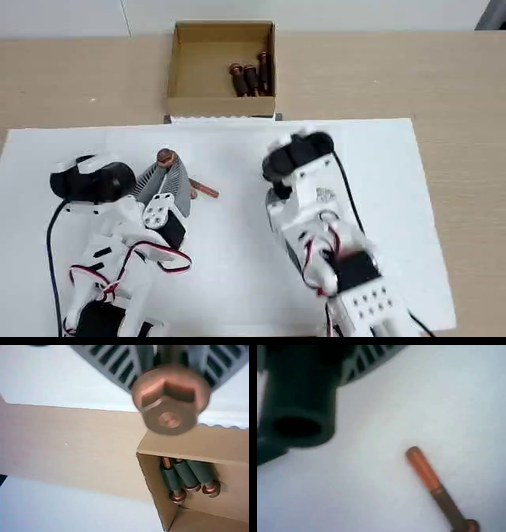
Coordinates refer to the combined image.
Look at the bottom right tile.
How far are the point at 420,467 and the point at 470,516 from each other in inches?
2.84

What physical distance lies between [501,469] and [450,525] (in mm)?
88

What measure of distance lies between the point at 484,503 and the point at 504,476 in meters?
0.040

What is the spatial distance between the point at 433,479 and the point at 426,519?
4.3 centimetres

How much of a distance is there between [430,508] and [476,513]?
0.049 meters

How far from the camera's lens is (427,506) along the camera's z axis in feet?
0.650

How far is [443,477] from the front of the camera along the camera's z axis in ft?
0.683

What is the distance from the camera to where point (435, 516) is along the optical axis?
0.635 feet

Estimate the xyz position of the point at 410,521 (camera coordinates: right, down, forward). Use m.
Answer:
(0.034, 0.094, 0.194)

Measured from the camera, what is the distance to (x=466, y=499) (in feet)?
0.646

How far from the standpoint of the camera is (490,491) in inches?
7.78

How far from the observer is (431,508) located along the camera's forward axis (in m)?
0.197

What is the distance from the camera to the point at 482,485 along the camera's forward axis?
20.1 centimetres

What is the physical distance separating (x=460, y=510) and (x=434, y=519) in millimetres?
31

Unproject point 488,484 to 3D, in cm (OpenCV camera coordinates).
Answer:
(12.4, 5.5, 20.1)

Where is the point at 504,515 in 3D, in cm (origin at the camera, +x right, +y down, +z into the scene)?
(13.3, 8.5, 18.7)

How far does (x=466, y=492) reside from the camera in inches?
7.87

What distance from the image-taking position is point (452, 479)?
0.206m
